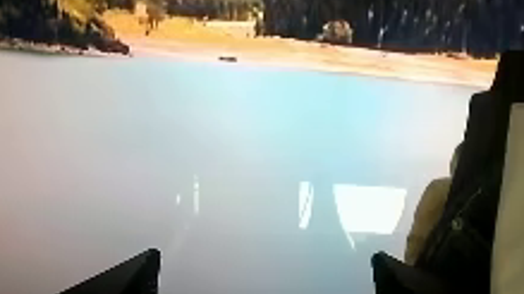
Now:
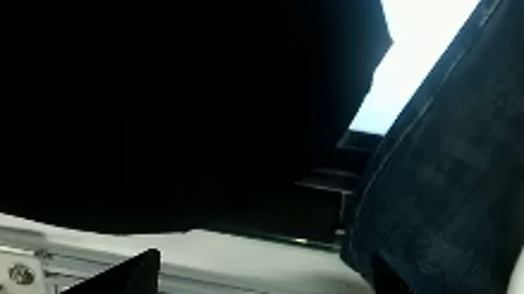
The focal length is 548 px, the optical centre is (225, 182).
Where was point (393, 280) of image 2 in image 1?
on the gripper
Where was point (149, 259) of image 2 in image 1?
on the gripper
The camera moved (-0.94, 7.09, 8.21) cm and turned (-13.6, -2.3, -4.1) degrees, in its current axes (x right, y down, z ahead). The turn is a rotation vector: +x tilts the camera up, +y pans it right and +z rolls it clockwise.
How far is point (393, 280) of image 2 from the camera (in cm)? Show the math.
In image 1: it moves with the camera, so can't triangulate
Depth: about 15.0 cm
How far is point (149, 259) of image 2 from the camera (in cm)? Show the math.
In image 1: it moves with the camera, so can't triangulate
Depth: about 15.6 cm
